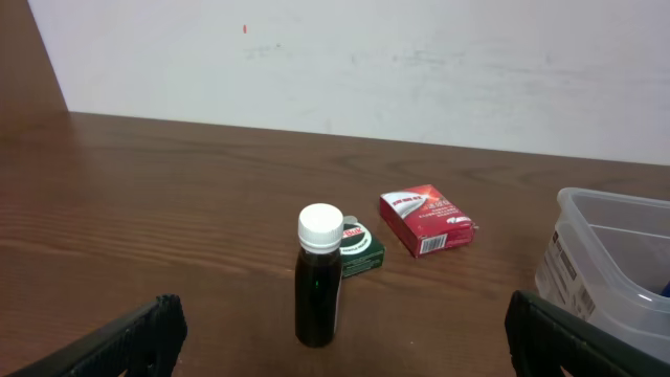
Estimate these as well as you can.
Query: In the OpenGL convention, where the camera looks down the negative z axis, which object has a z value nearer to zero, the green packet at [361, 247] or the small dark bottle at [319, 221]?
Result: the small dark bottle
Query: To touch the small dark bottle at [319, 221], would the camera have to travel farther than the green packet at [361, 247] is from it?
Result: no
